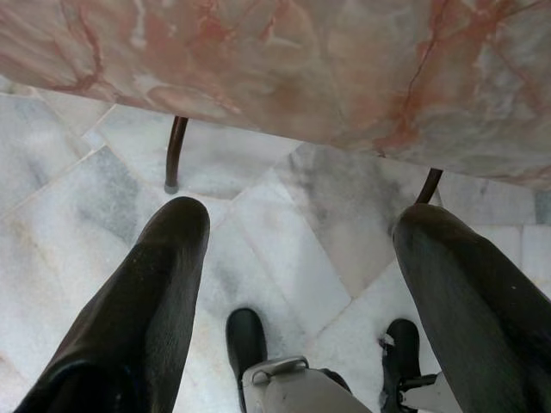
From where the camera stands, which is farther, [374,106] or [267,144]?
[267,144]

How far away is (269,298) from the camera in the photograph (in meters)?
0.668

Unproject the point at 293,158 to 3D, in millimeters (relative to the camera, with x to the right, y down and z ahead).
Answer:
(29, -106, 727)

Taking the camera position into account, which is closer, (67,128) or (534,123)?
(534,123)

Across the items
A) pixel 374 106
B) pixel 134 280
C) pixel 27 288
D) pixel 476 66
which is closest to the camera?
pixel 134 280

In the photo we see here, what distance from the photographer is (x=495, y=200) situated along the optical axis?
0.797 m

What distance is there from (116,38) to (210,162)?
370 mm

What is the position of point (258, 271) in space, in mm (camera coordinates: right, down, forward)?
(-40, 121, 674)

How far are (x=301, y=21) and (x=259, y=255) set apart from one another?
467 mm

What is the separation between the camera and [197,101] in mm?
426

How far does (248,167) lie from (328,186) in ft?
0.563

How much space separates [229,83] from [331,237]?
415 mm

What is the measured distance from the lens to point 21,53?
0.376 metres

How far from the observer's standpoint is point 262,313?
661mm

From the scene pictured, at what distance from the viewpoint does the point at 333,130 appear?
45.0 cm

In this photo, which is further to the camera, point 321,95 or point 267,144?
point 267,144

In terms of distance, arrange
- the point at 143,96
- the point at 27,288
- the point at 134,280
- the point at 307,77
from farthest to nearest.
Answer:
1. the point at 27,288
2. the point at 143,96
3. the point at 307,77
4. the point at 134,280

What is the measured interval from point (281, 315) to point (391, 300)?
228 millimetres

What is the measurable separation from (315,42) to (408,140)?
8.18 inches

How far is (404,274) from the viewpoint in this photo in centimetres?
10.2

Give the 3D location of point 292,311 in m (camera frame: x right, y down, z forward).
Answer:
(0.025, 0.197, 0.669)

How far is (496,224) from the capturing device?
0.785 meters

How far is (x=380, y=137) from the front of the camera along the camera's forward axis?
1.483 feet
